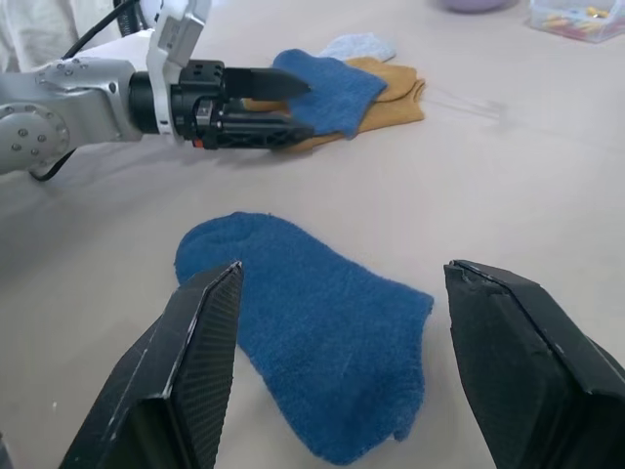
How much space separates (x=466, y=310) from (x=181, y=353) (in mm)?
62

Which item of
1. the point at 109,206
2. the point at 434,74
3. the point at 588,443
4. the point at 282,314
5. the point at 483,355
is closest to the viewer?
the point at 588,443

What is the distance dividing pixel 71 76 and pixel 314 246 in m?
0.212

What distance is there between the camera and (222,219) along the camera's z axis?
9.93 inches

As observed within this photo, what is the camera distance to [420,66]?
40.1 centimetres

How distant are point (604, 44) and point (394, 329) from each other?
41.4 cm

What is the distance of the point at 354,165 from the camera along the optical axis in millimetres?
293

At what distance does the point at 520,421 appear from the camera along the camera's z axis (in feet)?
0.216

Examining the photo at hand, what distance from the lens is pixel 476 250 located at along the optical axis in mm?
215

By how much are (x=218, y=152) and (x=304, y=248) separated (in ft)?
0.498

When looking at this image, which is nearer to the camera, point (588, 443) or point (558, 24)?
point (588, 443)

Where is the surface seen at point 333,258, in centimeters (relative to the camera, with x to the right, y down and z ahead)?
(1.4, 1.3, 21.7)

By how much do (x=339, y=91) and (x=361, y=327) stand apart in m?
0.232

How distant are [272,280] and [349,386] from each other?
71 mm

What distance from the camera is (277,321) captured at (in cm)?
19.0

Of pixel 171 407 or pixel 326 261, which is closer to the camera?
pixel 171 407

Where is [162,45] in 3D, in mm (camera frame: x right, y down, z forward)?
(-97, -127, 254)

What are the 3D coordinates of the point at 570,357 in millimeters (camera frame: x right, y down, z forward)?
(42, 19, 60)

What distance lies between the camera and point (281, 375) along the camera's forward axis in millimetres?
171

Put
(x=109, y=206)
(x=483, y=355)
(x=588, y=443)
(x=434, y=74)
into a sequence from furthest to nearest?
(x=434, y=74) → (x=109, y=206) → (x=483, y=355) → (x=588, y=443)

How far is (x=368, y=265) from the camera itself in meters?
0.218

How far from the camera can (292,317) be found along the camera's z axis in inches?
7.50

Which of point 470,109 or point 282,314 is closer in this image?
point 282,314
